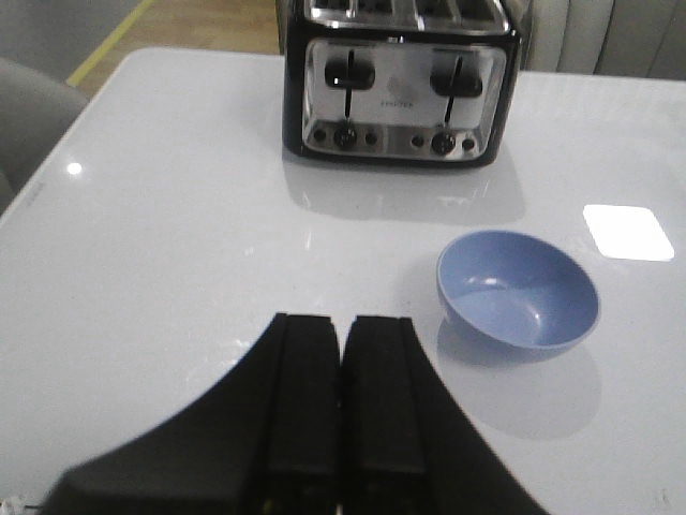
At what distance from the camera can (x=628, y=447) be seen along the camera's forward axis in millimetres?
403

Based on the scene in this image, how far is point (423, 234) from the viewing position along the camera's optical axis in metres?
0.569

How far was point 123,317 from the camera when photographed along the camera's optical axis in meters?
0.466

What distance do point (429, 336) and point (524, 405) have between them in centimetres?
9.4

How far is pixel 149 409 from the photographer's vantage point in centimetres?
40.4

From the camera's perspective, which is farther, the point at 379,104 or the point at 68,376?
the point at 379,104

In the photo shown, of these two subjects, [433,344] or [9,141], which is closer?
[433,344]

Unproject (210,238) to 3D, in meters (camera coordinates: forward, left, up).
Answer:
(0.544, 0.138, -0.005)

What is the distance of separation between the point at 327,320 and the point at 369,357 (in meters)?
0.017

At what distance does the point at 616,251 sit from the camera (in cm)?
56.5

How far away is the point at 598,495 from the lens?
37.6 cm

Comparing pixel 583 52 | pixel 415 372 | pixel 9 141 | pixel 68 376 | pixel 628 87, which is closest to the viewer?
pixel 415 372

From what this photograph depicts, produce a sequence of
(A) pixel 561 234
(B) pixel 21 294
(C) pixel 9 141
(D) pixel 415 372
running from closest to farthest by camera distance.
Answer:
(D) pixel 415 372, (B) pixel 21 294, (A) pixel 561 234, (C) pixel 9 141

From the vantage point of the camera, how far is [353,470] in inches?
2.95

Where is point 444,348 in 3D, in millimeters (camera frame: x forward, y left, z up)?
(462, -88, -100)

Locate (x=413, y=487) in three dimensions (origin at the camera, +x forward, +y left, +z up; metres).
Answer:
(0.071, -0.009, -0.034)

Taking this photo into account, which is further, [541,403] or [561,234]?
[561,234]

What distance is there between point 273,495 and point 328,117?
1.840 feet

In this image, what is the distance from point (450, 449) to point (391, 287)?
43.6 centimetres

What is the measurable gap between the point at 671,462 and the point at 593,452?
0.058 meters

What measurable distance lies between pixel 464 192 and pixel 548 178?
11.5cm

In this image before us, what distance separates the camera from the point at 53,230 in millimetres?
541

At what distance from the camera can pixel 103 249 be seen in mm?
526
